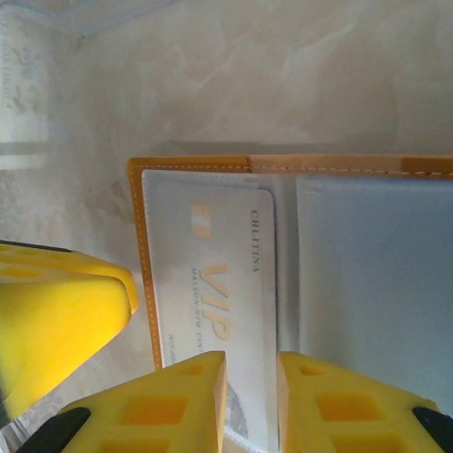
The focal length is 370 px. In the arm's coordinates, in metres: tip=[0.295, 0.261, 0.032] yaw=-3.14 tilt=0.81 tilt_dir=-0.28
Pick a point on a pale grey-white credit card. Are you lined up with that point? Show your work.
Pale grey-white credit card: at (223, 273)
Going straight down, the gripper lands at: (282, 352)
Error right in the picture ≈ -0.024 m
Error up in the picture ≈ 0.017 m
Picture right, in the arm's axes = (cos(yaw), sin(yaw)) = (cos(-3.14), sin(-3.14)) = (-1.000, -0.002)
Picture up, in the arm's axes = (-sin(yaw), cos(yaw)) = (0.002, -1.000)
Move = error right · picture right + error up · picture up = -0.024 · (-1.000, -0.002) + 0.017 · (0.002, -1.000) = (0.024, -0.017) m
Goal = tip + move = (0.295, 0.261) + (0.024, -0.017) = (0.319, 0.244) m
Distance to move = √(0.024² + (-0.017)²) = 0.029 m
Lined up (within 0.02 m)? 0.029 ≥ 0.02, so no
